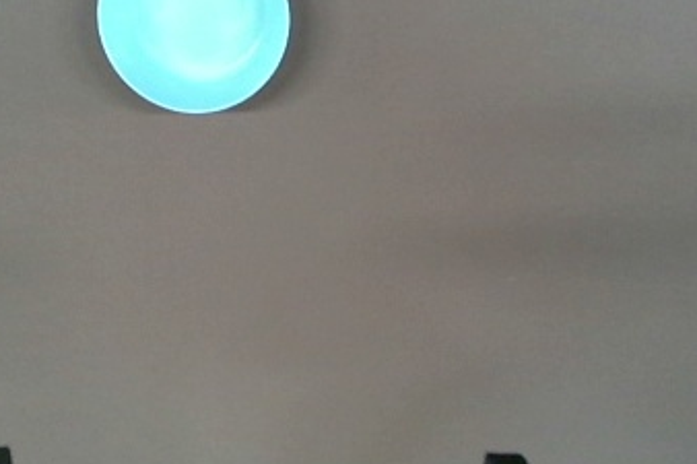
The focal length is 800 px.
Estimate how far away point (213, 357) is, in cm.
62.1
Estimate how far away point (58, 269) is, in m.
0.596
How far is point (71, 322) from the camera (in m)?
0.609
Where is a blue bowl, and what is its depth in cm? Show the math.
Pixel: (190, 1)
Edges: (97, 16), (287, 16)
Span in the image = 287 - 97 = 190 px
Actual span ≈ 12.2 cm
Distance = focal length * actual span / span in the image = 800 * 12.2 / 190 = 51.4 cm
